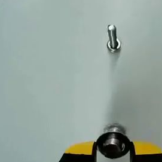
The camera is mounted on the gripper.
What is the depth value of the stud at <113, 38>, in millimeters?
Approximately 145 mm

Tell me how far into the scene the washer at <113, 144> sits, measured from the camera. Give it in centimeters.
Approximately 10.5 cm

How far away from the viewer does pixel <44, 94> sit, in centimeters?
Approximately 21.2 cm

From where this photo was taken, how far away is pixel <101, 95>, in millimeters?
Approximately 182 mm

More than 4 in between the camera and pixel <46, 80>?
Yes

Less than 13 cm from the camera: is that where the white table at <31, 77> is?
No

